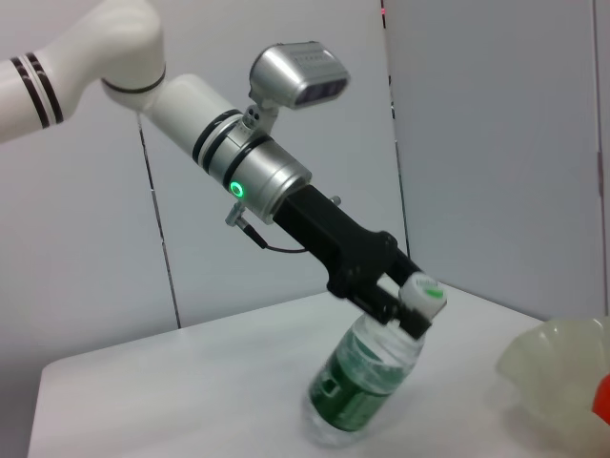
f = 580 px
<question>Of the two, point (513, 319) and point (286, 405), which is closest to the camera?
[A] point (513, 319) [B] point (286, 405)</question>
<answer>B</answer>
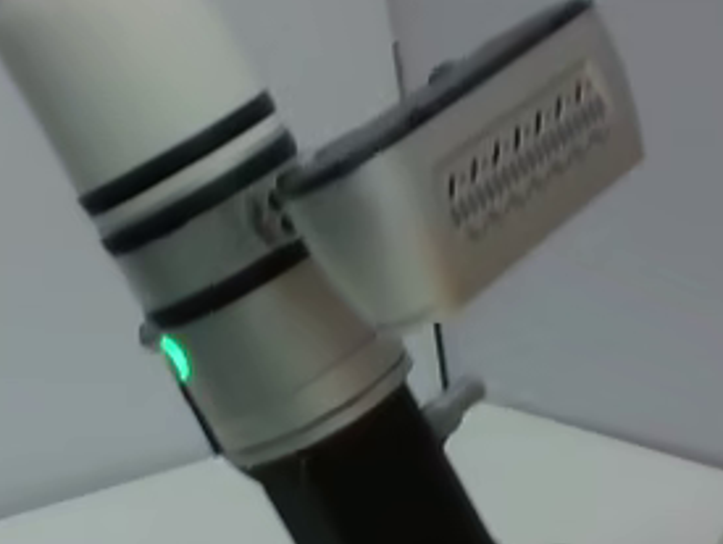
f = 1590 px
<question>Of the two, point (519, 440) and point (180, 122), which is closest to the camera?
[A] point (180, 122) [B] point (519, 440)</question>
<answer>A</answer>
